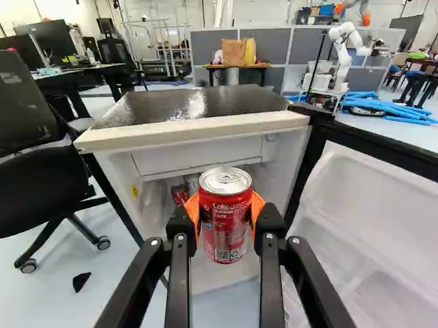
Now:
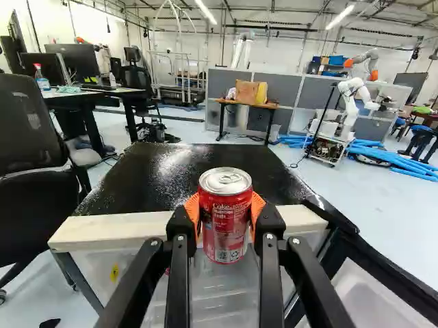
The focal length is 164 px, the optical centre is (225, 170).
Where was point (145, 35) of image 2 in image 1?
[115, 6]
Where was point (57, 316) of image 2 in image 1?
[87, 270]
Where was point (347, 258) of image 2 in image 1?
[327, 141]
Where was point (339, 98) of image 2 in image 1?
[331, 49]
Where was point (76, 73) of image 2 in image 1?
[52, 54]
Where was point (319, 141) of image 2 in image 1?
[313, 97]
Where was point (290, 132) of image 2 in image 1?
[283, 93]
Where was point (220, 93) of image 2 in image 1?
[206, 60]
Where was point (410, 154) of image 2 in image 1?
[404, 101]
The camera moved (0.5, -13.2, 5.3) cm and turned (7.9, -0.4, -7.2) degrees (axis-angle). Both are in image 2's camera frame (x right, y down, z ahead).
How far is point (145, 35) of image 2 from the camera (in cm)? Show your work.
In image 1: (115, 6)
Lens distortion: too large to triangulate
Depth by eye ≈ 635.5 cm
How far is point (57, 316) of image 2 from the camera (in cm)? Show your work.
In image 1: (87, 270)
Lens distortion: too large to triangulate
Depth by eye ≈ 71.2 cm
